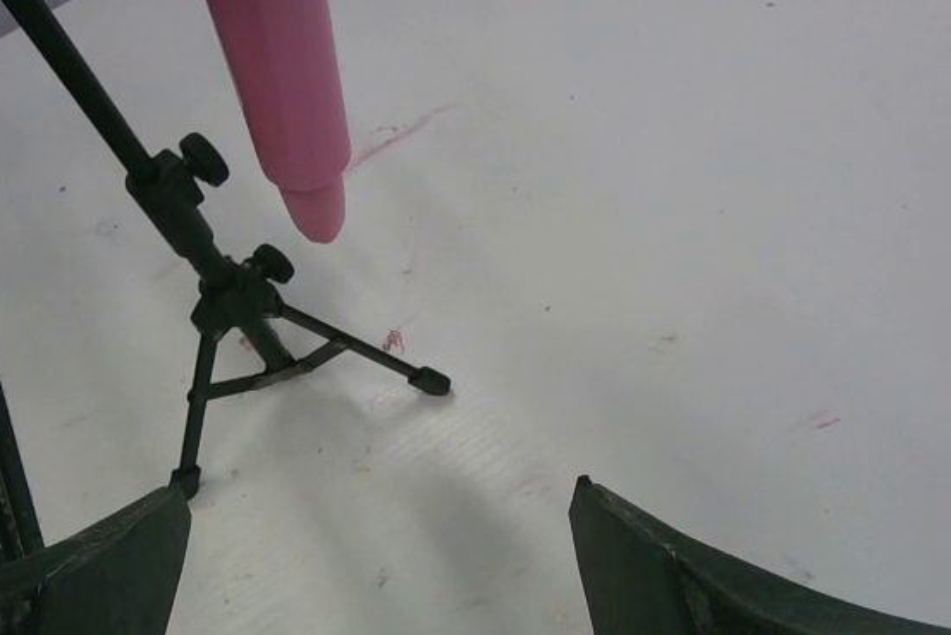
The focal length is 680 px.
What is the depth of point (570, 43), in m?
0.48
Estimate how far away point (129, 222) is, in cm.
49.0
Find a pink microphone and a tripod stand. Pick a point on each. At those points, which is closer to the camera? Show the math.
Pink microphone: at (276, 38), depth ≈ 18.0 cm
Tripod stand: at (238, 296), depth ≈ 31.2 cm
Comparison: 18.0 < 31.2
Answer: pink microphone
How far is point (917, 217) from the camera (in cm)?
36.5
